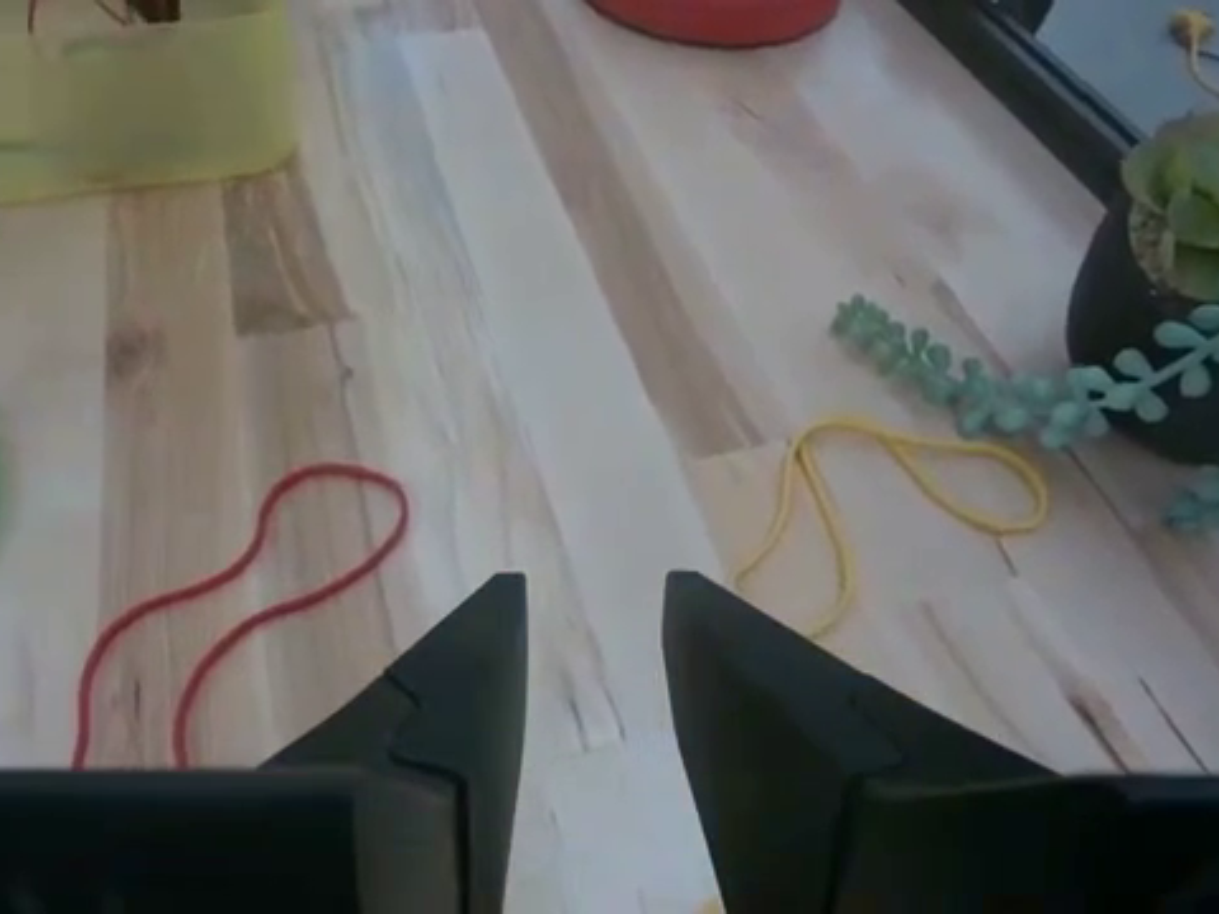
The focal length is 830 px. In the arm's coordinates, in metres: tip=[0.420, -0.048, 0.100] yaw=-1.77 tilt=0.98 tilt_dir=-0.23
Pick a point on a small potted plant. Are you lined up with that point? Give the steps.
Small potted plant: pixel (1194, 377)
Spot straight below the gripper: (538, 809)
Error right in the picture ≈ 0.178 m
Error up in the picture ≈ 0.102 m
Picture right, in the arm's axes = (cos(yaw), sin(yaw)) = (cos(-1.77), sin(-1.77)) = (-0.198, -0.980)
Picture up, in the arm's axes = (-sin(yaw), cos(yaw)) = (0.980, -0.198)
Move = error right × picture right + error up × picture up = 0.178 × (-0.198, -0.980) + 0.102 × (0.980, -0.198) = (0.065, -0.195) m
Target = tip + move = (0.420, -0.048) + (0.065, -0.195) = (0.485, -0.243) m
Distance to move = √(0.065² + (-0.195)²) = 0.206 m
Lined up (within 0.02 m)? 0.206 ≥ 0.02, so no
